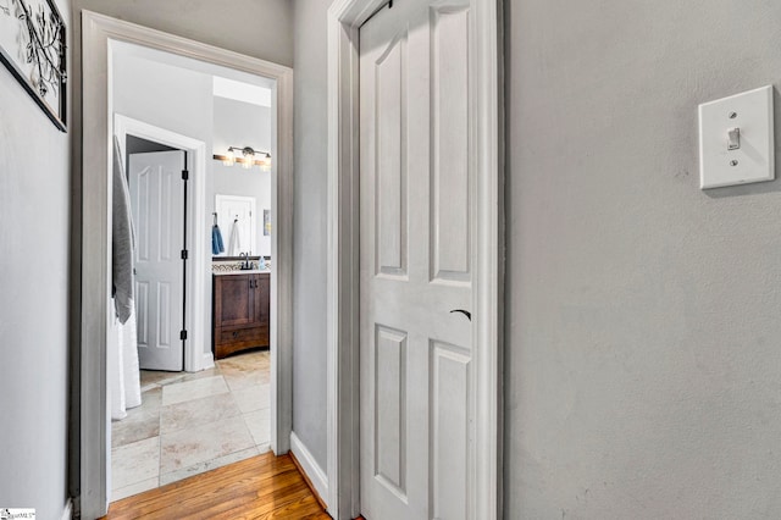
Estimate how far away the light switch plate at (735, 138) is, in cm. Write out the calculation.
Endpoints: (736, 93), (735, 185)
Physical span ≈ 12.4 cm
Span in the image = sqrt((736 - 735)^2 + (185 - 93)^2) = 92 px
Focal length ≈ 370 px
Distance = focal length * physical span / span in the image = 370 * 12.4 / 92 = 49.9 cm
